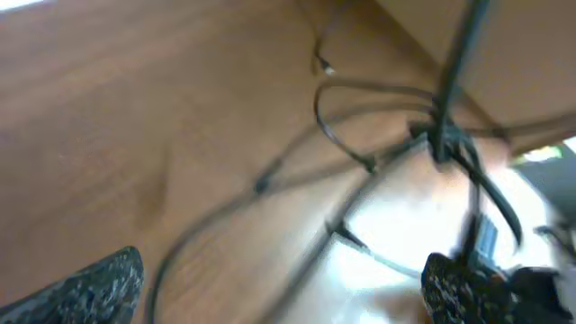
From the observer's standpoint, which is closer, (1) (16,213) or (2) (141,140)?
(1) (16,213)

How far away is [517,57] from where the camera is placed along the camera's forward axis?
27.44 inches

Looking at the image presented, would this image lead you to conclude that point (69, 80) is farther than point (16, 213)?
Yes

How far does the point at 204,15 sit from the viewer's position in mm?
514

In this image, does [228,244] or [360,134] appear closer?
[228,244]

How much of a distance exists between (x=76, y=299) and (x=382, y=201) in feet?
1.611

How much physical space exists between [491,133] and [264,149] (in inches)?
26.20

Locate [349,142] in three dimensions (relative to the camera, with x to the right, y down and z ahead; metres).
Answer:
(0.111, -0.037, 0.533)

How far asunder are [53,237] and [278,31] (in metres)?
0.490

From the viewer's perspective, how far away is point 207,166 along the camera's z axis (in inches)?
15.80

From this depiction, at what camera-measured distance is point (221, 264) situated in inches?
14.08

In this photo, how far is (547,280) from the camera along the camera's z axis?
0.362 m

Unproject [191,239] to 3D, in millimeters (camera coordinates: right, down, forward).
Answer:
(-119, 94, 355)

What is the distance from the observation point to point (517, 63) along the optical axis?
70.4 centimetres

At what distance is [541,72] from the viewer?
686 mm

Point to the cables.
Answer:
[439,139]

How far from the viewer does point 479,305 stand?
2.71 inches

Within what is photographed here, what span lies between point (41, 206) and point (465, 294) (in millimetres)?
386
